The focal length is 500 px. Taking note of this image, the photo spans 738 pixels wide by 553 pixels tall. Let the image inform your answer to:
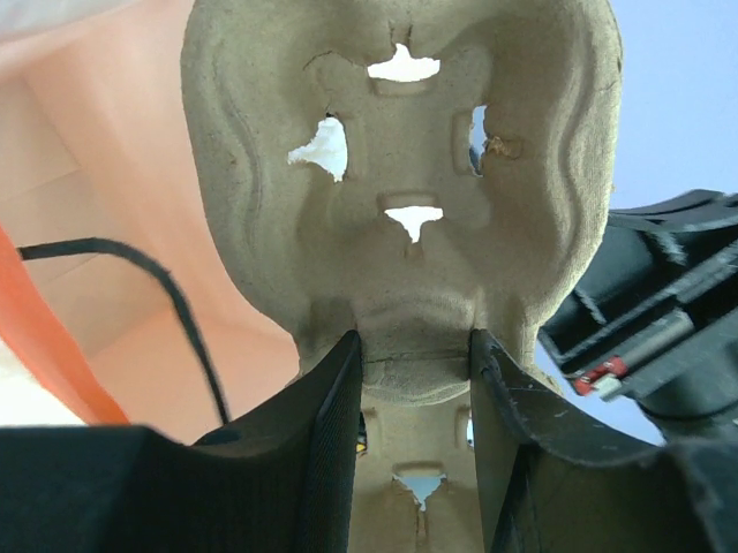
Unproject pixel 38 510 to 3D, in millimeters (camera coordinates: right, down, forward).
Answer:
(-20, 14, 32)

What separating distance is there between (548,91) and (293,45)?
0.213 feet

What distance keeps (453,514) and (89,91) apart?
41.6 centimetres

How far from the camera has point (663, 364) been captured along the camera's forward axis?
0.579 ft

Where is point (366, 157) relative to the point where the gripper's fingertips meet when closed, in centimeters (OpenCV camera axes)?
(-1.5, -5.5, 0.2)

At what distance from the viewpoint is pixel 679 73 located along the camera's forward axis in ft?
2.08

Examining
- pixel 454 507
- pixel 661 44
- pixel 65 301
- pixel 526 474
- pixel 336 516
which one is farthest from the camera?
pixel 661 44

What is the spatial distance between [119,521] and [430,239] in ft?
0.41

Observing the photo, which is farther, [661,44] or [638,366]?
[661,44]

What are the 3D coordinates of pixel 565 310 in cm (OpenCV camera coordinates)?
(7.9, 1.4, 19.4)

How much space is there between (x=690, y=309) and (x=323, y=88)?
156 mm

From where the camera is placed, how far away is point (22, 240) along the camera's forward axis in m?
0.40

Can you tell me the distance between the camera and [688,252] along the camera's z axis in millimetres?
180

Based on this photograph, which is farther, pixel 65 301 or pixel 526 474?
pixel 65 301

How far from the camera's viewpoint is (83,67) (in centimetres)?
40.9

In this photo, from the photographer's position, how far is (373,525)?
0.17m

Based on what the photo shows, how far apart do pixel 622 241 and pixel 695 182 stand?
570 mm

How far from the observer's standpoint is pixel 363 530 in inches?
6.78

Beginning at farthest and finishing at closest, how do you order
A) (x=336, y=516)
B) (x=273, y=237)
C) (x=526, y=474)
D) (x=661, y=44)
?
(x=661, y=44) > (x=273, y=237) > (x=336, y=516) > (x=526, y=474)

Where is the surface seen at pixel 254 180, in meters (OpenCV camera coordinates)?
(-0.029, -0.024, 0.129)

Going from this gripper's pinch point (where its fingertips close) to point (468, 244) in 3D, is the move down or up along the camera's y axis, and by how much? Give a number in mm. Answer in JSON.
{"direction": "up", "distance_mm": 29}

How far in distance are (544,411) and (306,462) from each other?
4.1 cm

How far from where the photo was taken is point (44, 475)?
3.4 cm

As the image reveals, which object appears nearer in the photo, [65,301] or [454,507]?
[454,507]

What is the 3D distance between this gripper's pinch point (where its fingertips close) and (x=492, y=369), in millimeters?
43

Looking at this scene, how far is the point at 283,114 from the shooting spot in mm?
133

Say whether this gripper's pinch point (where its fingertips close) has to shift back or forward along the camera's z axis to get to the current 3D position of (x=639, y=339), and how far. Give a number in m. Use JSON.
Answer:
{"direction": "forward", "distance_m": 0.028}
